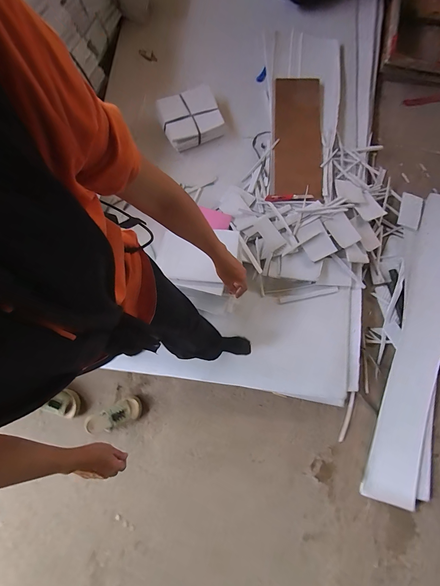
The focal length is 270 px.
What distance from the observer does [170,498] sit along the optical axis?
1126mm

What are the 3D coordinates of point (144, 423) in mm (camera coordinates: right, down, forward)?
(-332, 575, 1203)

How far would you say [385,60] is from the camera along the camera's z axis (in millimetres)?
1442

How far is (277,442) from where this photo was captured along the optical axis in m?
1.18

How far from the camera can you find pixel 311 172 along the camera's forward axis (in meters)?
1.32

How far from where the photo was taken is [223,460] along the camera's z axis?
3.845ft

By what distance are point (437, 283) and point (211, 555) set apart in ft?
4.95

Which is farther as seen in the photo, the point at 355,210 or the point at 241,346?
the point at 355,210

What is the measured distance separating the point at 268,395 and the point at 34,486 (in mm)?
1082

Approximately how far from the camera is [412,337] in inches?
48.10

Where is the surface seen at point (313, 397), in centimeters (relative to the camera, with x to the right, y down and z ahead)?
(40.1, 44.7, 117.0)

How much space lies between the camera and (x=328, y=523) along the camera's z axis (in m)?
1.11

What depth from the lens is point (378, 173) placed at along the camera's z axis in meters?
1.40

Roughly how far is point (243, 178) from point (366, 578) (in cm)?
176.1

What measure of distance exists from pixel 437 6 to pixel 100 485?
9.655ft

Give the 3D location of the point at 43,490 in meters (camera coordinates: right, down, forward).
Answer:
(-0.756, 0.845, 1.166)

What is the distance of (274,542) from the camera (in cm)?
109.2

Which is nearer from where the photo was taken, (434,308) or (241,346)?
(241,346)

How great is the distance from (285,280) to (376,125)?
116.4 centimetres

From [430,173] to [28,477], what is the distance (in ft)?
6.38

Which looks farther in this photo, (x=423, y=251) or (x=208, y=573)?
(x=423, y=251)
